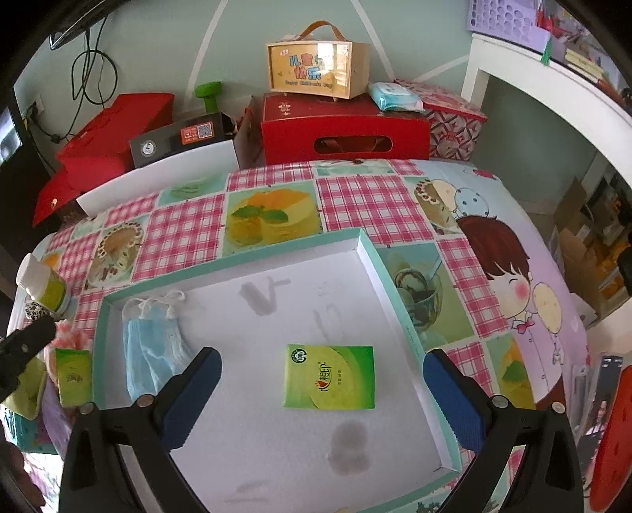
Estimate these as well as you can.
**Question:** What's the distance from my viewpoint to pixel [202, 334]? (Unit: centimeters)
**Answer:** Pixel [202, 334] sits about 20 centimeters away.

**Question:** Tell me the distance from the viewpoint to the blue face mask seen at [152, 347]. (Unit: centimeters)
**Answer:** 16 centimeters.

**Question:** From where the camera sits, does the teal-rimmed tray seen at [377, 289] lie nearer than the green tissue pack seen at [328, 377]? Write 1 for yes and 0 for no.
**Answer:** 0

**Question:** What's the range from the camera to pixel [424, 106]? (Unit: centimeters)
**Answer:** Its depth is about 37 centimeters.

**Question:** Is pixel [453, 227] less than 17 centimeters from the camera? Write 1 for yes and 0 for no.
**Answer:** 0

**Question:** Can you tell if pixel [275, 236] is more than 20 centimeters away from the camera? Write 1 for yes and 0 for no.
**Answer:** 1

